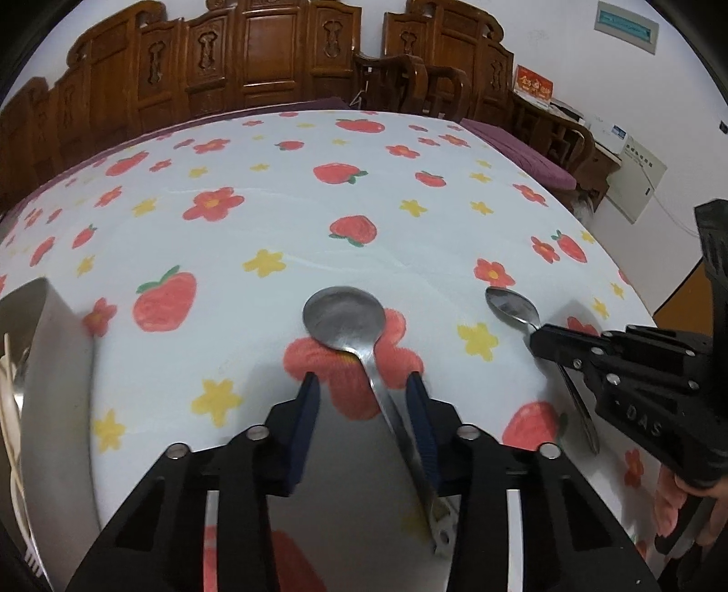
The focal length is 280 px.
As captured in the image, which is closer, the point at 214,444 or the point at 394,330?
the point at 214,444

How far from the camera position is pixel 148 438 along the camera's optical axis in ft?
0.32

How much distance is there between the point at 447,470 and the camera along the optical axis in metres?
0.07

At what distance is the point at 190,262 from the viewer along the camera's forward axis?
0.541 ft

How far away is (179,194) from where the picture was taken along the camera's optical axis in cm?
21.5

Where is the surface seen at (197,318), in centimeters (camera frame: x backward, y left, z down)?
(-14.1, 9.6, 0.5)

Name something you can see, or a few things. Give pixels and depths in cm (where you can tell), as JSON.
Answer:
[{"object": "metal utensil tray", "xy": [50, 364]}, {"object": "large steel spoon", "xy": [346, 319], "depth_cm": 14.9}]

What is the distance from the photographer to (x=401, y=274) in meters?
0.18

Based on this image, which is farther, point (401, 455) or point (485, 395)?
point (485, 395)

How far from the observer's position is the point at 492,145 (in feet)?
2.28

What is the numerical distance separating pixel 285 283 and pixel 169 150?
0.35 metres

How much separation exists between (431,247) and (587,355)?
0.13m

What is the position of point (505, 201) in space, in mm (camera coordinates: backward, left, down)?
(-276, -163, -124)

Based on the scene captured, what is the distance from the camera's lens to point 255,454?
6.9cm

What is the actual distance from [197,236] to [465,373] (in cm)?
20.6

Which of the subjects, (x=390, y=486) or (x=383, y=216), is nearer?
(x=390, y=486)

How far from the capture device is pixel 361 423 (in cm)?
12.0

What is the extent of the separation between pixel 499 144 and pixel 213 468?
1.04 meters
